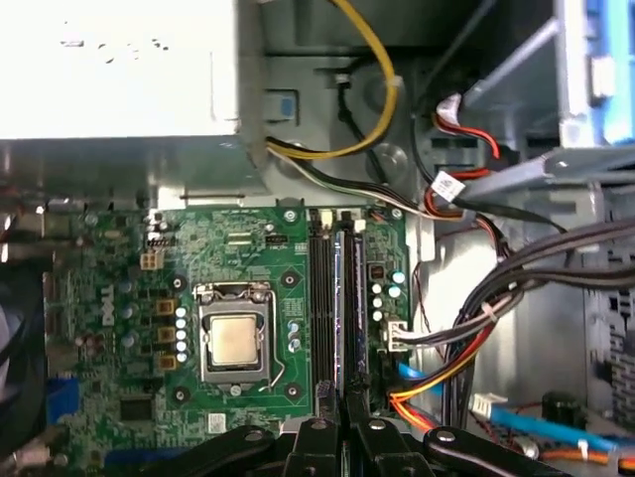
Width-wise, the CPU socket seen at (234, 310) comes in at 0.045 m.
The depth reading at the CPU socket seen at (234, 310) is 0.259 m.
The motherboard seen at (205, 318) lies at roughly 0.258 m from the camera.
